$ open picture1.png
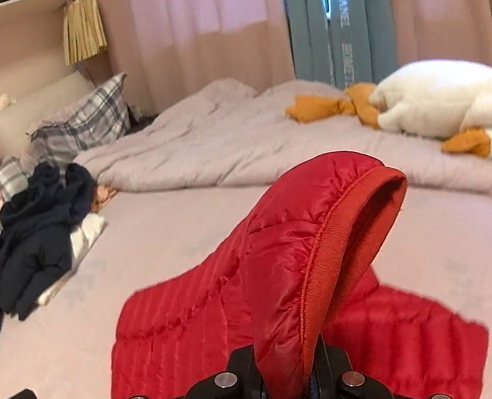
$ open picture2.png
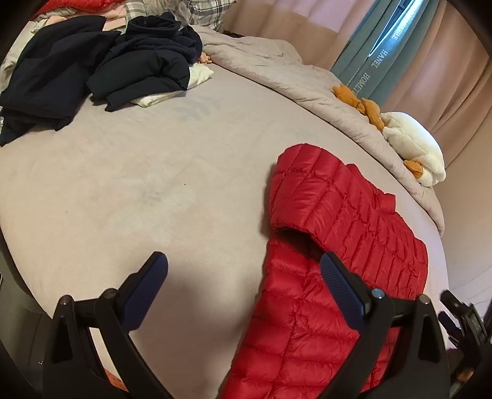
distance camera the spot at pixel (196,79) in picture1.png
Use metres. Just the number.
1.411

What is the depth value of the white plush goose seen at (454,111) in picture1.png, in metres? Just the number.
0.549

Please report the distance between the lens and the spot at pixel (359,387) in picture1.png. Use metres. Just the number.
0.062

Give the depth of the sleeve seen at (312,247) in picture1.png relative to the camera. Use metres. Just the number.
0.088

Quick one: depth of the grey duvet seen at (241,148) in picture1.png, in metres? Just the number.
0.771

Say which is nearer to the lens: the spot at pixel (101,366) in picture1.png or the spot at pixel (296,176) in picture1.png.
spot at pixel (296,176) in picture1.png

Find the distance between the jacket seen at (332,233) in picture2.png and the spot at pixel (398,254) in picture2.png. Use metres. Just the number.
0.188

